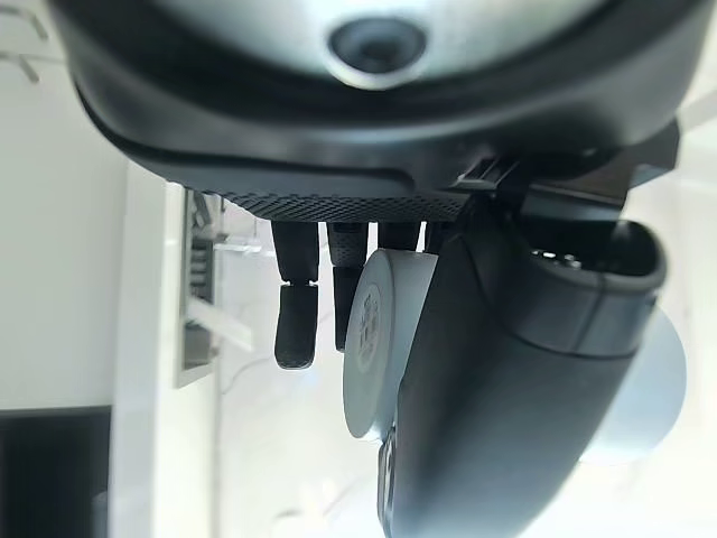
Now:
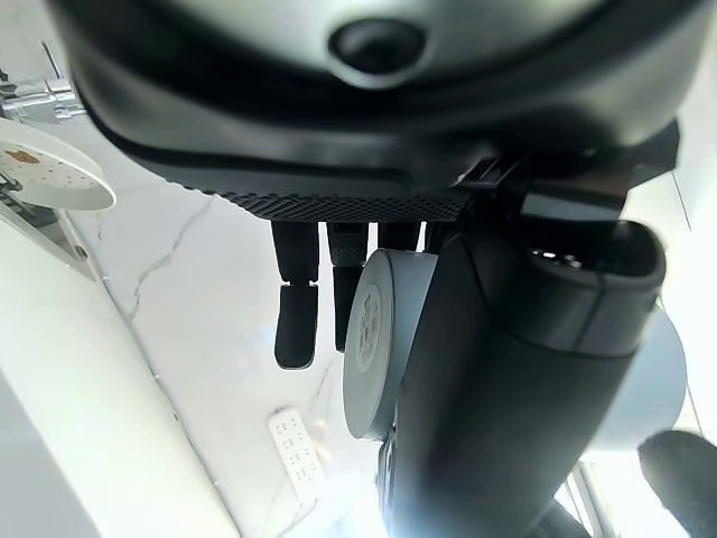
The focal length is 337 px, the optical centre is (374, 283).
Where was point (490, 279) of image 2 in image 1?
on the gripper
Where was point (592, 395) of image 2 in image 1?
on the gripper
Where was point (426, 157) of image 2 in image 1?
on the gripper
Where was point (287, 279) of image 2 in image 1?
on the gripper
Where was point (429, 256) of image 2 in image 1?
on the gripper
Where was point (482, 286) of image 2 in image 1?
on the gripper
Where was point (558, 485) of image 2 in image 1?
on the gripper
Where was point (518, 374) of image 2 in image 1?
on the gripper
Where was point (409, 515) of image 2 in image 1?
moved
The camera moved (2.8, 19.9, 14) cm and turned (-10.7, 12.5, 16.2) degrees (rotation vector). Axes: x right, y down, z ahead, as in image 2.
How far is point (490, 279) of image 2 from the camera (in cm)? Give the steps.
In image 1: it moves with the camera, so can't triangulate
Depth by eye ~ 5.9 cm
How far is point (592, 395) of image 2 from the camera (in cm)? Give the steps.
In image 1: it moves with the camera, so can't triangulate
Depth by eye ~ 6.1 cm
